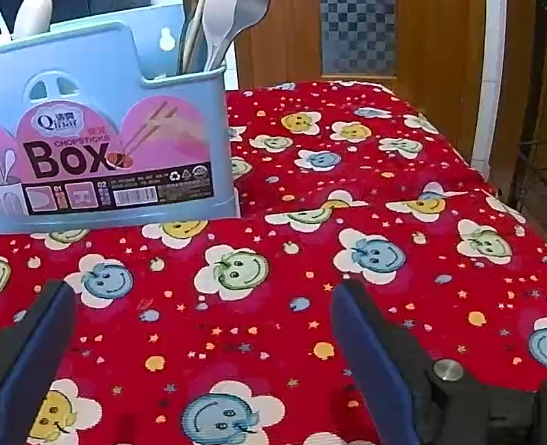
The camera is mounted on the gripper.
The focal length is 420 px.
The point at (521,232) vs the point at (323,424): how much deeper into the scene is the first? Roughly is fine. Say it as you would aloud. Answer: ninety-one millimetres
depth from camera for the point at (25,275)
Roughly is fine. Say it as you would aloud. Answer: two hundred eleven millimetres
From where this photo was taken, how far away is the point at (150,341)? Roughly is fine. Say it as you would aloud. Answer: one hundred eighty-six millimetres
